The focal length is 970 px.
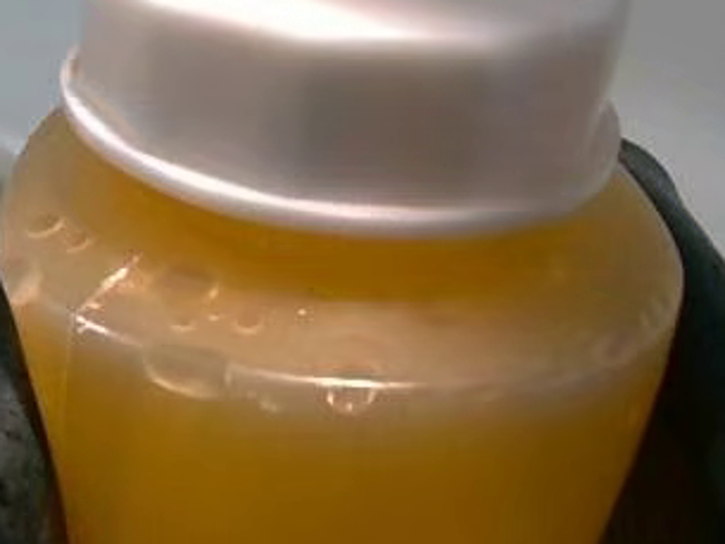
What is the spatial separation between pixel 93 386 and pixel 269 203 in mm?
16

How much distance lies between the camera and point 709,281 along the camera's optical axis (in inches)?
2.73

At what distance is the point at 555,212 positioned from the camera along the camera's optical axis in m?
0.06

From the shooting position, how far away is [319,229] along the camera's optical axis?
0.06 meters

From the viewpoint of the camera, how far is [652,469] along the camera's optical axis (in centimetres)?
6.7

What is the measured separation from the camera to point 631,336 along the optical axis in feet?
0.20

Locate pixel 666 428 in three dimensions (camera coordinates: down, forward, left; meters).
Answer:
(0.010, 0.065, -0.019)

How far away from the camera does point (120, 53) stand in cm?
5.7

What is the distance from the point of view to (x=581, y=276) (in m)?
0.06

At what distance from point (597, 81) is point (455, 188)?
1.3 centimetres

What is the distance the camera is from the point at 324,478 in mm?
57

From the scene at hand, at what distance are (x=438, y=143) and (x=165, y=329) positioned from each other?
20 millimetres

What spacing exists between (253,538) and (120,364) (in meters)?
0.01

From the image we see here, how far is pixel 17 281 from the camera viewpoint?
61 mm

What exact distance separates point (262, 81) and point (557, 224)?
0.02m

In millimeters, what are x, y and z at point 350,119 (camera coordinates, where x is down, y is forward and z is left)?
(-9, 55, 1)

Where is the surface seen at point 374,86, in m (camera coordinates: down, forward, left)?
(-0.011, 0.054, -0.001)
